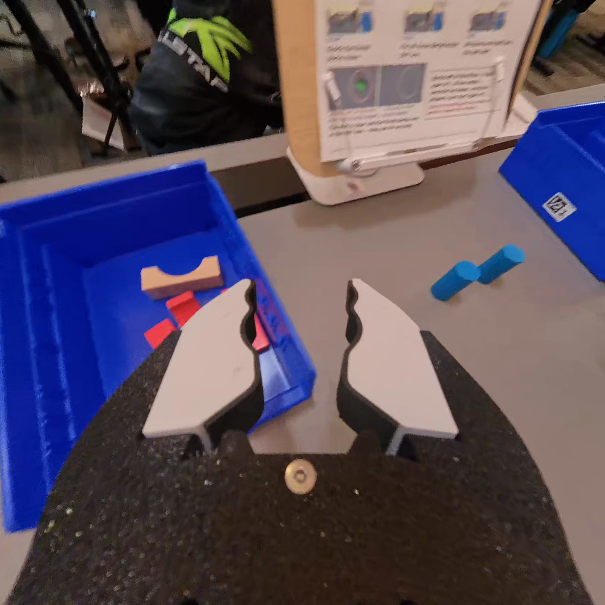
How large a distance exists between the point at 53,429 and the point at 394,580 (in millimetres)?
278

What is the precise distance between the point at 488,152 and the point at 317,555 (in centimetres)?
72.1

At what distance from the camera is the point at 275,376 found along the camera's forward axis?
0.302 metres

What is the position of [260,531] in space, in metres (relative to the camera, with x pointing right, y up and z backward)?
(-0.007, -0.038, -0.042)

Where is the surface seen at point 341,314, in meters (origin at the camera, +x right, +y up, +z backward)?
(0.053, -0.016, -0.345)

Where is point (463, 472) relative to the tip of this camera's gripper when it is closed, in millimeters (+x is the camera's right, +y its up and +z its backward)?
(34, -46, 90)

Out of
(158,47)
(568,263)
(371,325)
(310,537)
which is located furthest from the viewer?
(158,47)

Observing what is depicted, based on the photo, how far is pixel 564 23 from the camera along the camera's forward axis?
2215 mm

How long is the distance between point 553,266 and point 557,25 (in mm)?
3332

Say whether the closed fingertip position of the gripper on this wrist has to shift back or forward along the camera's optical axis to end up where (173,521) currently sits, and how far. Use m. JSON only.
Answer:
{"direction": "back", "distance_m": 0.100}

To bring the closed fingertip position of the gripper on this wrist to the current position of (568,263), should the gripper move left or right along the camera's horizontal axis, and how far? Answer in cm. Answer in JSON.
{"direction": "right", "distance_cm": 43.7}

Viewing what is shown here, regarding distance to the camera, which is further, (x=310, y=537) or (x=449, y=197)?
(x=449, y=197)

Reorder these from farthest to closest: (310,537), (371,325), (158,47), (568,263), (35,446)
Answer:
(158,47) → (568,263) → (35,446) → (371,325) → (310,537)

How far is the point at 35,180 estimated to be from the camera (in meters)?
0.393

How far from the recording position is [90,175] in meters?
0.410

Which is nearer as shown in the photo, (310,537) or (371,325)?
(310,537)

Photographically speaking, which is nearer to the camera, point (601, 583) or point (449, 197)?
point (601, 583)

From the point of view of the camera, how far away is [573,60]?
2.453m

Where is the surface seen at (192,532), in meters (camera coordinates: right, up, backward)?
(-0.018, -0.038, -0.042)

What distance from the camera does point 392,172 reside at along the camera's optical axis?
46.9 centimetres

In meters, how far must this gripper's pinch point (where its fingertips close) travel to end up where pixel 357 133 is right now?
0.262

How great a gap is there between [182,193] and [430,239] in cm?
37.4

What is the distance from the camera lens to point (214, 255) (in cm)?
36.3

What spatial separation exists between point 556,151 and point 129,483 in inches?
24.68

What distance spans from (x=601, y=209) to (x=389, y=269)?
0.324 metres

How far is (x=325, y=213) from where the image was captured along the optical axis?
419mm

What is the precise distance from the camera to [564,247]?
43.1 cm
